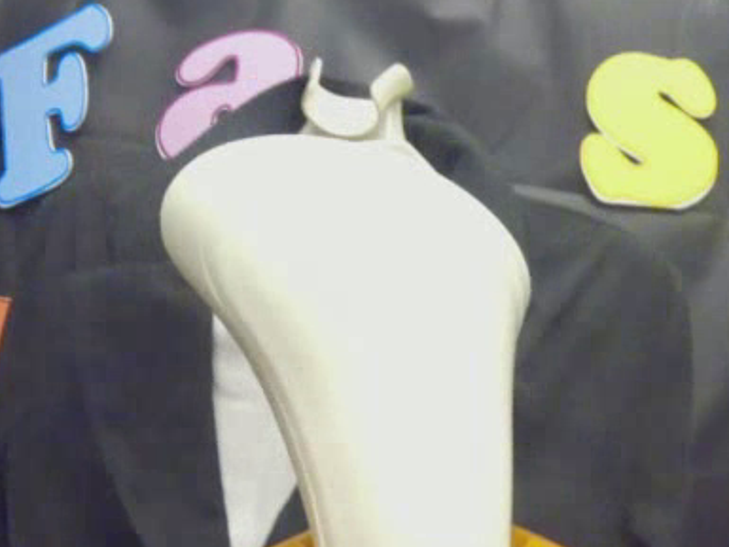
**Judging from the image, how far is the dark jacket at (144, 447) from the steamer at (372, 390)? Use cm. Digits only.**
20.8

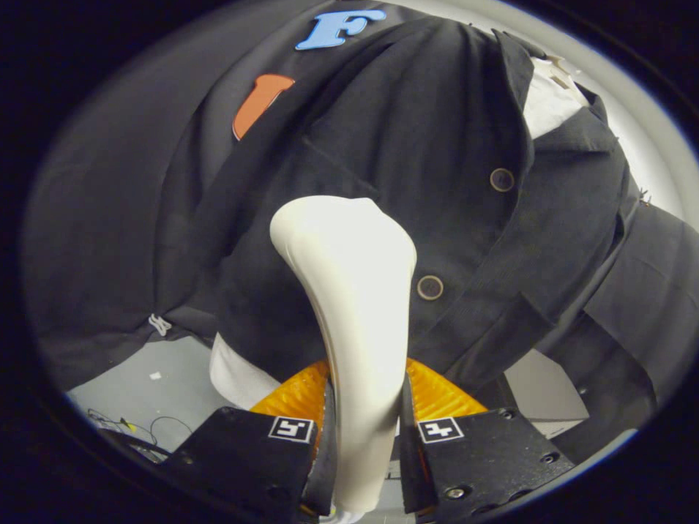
**Judging from the image, how far is the smooth white plastic garment steamer at (351, 305) from the point at (184, 218)? Use cm. Digits only.**
90.3

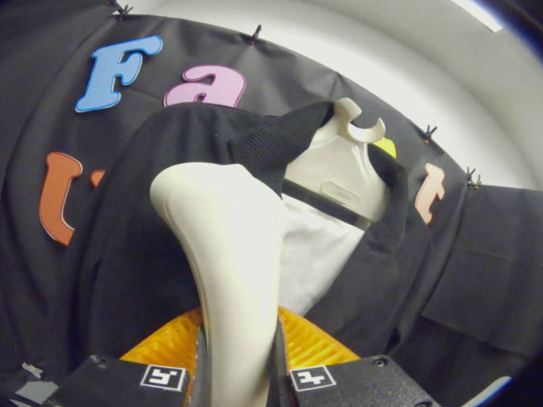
**Judging from the image, how far is the point at (137, 376) from the black knit-collared jacket at (150, 238)? Use cm. Digits only.**
13.3

